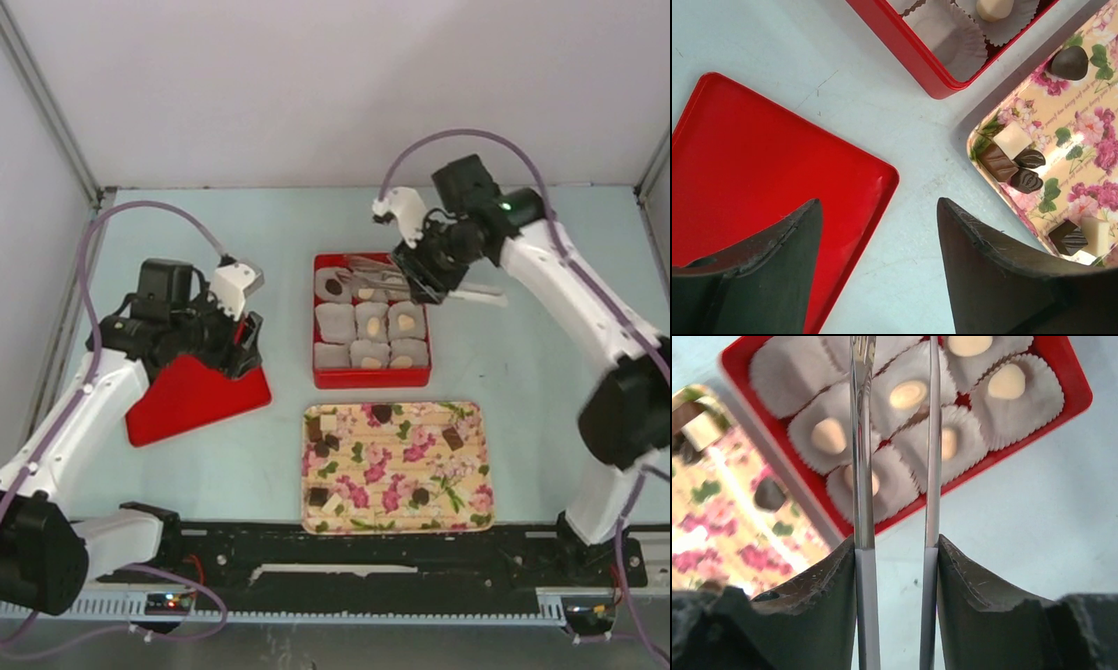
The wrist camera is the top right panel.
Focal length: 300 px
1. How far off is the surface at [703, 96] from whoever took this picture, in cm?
It's roughly 26.4 cm from the lens.
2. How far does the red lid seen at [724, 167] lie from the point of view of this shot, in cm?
27.2 cm.
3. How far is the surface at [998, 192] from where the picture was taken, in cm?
Close to 28.9 cm.
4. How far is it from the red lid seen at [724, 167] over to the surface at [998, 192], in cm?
25.9 cm
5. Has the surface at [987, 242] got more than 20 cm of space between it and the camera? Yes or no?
no
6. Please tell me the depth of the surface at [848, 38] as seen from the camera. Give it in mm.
277 mm, roughly.
